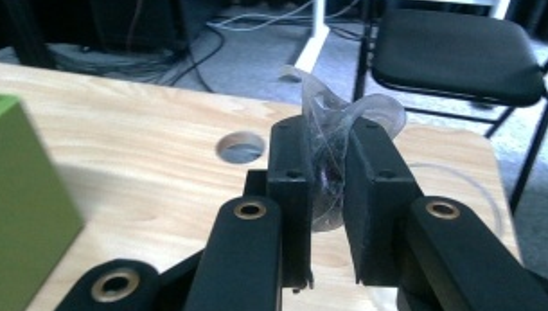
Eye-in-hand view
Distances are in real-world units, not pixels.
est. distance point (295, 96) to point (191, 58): 1.8 feet
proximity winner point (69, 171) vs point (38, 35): Point (69, 171)
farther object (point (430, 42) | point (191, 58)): Point (191, 58)
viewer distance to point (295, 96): 5.0 feet
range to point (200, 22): 5.8 feet
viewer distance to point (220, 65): 5.6 feet
